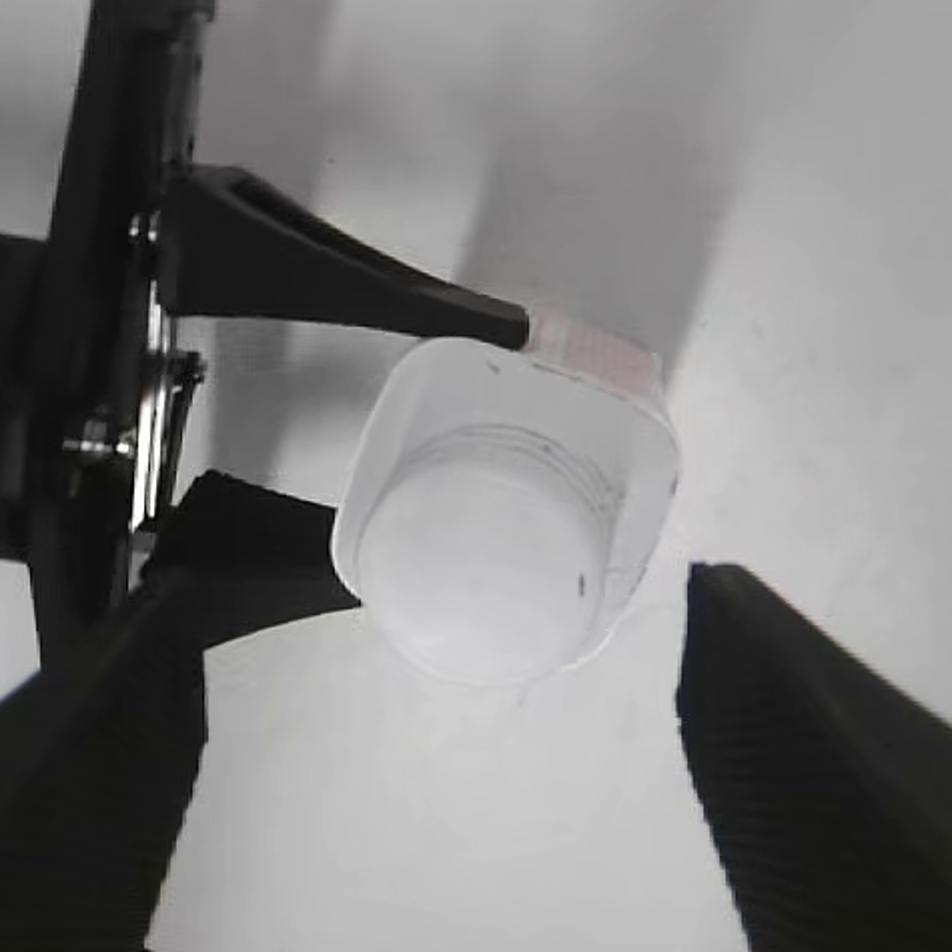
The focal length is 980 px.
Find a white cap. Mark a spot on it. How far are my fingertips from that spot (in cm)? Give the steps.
Where the fingertips would meet: pixel (443, 640), depth ≈ 12.1 cm
White cap: pixel (504, 510), depth ≈ 15.0 cm
Forward = object depth − fingertip depth = 15.0 − 12.1 = 2.9 cm
Right of the fingertips ≈ 0.9 cm
Down from the fingertips ≈ -1.4 cm
Distance = √(forward² + right² + down²) = √(2.9² + 0.9² + (-1.4)²) = 3.3 cm
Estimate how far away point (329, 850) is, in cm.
32.6
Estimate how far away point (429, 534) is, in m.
0.15
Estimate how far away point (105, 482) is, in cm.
20.2
